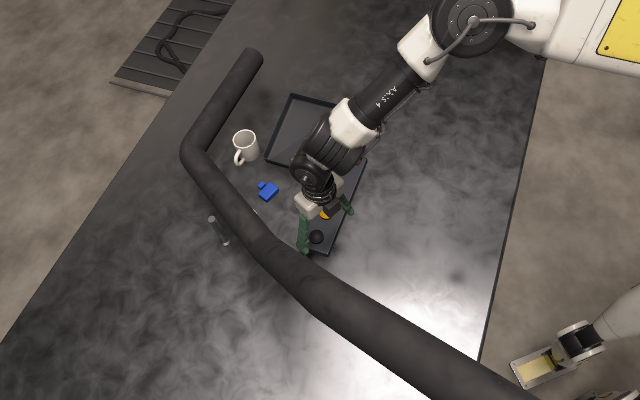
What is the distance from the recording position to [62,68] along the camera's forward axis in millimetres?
2778

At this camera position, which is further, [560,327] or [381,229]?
[560,327]

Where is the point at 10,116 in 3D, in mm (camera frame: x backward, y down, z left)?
(-2621, -469, 1739)

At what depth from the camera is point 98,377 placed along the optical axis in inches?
42.88

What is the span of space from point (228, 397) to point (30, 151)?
6.834 feet

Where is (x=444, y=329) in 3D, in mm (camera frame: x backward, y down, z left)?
(-1071, 297, -286)

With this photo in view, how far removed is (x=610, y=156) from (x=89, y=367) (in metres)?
2.230

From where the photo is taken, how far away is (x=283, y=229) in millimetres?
1236

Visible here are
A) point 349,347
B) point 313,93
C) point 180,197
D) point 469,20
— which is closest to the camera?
point 469,20

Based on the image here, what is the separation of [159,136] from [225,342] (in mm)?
682

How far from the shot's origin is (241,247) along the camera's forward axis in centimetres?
122.1

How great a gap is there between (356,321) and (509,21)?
0.439 metres

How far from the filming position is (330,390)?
1029 millimetres

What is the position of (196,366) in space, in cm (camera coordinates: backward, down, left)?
(-108.1, 38.6, 28.6)

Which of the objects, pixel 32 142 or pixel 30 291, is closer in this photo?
pixel 30 291

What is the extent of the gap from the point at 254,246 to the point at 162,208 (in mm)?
418

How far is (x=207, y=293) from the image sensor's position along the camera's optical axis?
116.7 centimetres

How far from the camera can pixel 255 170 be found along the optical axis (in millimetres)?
1338

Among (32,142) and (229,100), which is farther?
(32,142)

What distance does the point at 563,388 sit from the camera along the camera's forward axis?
1.690 m

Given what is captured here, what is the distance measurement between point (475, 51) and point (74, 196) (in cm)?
221.2

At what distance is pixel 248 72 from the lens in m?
1.390

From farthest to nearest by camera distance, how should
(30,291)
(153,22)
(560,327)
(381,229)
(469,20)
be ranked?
(153,22)
(30,291)
(560,327)
(381,229)
(469,20)
